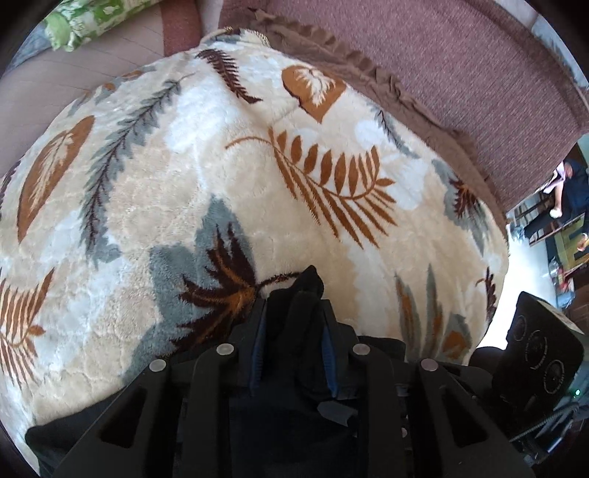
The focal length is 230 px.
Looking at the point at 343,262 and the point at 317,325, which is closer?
the point at 317,325

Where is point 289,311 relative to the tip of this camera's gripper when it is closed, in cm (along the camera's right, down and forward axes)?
(-0.2, -0.1, -1.3)

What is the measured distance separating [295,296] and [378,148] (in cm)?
21.5

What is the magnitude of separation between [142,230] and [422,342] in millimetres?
239

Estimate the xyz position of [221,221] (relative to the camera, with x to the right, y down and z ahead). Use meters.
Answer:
(-0.049, -0.018, 0.151)

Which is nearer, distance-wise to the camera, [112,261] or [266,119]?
[112,261]

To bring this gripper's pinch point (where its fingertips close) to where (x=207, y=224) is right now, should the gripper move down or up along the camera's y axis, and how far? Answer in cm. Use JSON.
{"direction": "up", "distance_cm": 5.1}

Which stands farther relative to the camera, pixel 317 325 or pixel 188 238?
pixel 188 238

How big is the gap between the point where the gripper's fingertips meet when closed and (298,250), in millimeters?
39

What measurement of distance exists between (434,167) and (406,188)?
0.094 metres

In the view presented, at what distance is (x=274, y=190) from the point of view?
6.11 inches

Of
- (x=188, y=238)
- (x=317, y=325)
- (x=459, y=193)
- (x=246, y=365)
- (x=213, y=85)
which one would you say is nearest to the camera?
(x=246, y=365)

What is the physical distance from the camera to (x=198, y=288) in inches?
5.40

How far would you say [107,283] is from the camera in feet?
0.385

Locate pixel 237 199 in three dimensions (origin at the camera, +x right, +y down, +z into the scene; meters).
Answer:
(-0.038, -0.033, 0.152)

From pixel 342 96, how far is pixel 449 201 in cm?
20.5

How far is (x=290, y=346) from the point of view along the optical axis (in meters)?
0.113

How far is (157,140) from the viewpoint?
0.164m

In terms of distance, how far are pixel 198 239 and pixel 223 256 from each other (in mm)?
22

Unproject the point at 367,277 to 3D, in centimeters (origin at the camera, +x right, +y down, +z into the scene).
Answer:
(5.7, 2.3, 16.6)

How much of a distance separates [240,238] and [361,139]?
19.1 centimetres

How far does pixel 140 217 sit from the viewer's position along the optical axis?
140 millimetres

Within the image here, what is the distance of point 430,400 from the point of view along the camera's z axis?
0.155 ft

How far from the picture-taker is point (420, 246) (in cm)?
19.5

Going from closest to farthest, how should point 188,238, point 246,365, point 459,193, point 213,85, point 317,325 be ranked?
point 246,365 < point 317,325 < point 188,238 < point 213,85 < point 459,193

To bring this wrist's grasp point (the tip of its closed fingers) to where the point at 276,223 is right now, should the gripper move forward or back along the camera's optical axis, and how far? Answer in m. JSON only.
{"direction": "forward", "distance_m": 0.022}

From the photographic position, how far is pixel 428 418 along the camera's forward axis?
4.3 centimetres
